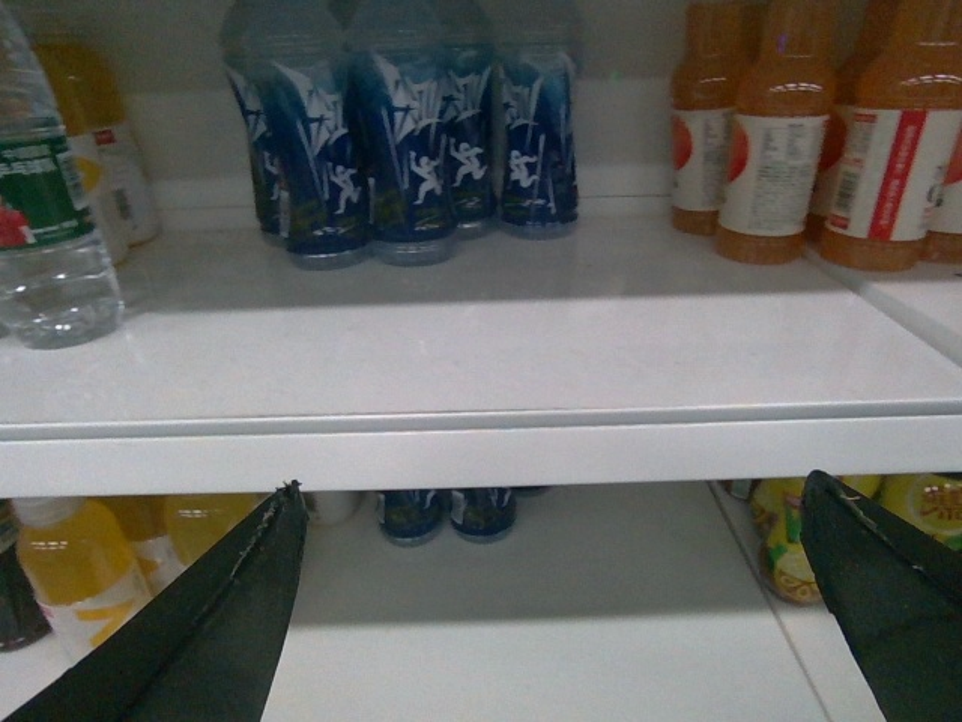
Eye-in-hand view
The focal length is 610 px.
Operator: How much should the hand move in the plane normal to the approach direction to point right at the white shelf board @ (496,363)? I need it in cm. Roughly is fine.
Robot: Left: 1 cm, down: 9 cm.
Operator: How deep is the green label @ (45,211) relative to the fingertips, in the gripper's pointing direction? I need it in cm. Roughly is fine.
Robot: 26 cm.
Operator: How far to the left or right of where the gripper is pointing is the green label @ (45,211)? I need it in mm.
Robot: Left: 252 mm.
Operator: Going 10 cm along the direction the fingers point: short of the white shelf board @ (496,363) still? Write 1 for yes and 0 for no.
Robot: 1
